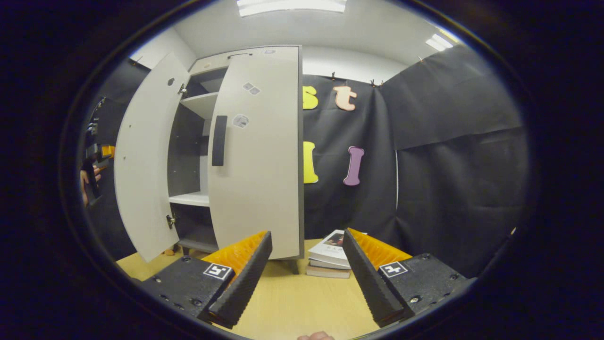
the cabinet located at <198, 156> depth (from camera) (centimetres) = 63.6
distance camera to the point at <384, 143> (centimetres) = 95.5
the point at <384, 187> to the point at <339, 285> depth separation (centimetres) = 54.9
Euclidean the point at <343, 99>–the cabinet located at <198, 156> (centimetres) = 102.9
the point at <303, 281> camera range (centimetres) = 43.6
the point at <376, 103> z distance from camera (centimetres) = 96.7
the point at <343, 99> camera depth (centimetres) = 95.7
